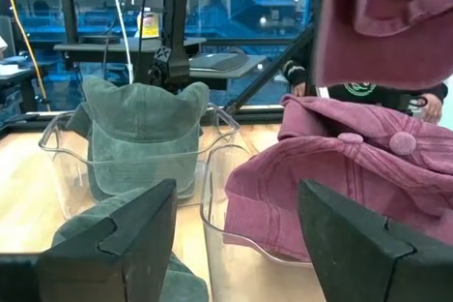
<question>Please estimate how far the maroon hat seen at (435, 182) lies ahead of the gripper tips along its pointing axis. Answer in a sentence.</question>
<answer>Along the gripper's pointing direction, the maroon hat seen at (435, 182) lies ahead of the fingertips by 4 inches.</answer>
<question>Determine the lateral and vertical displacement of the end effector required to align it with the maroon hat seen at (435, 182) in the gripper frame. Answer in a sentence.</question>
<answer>The alignment correction needed for the maroon hat seen at (435, 182) in the gripper frame is 6 inches to the right and 2 inches down.</answer>
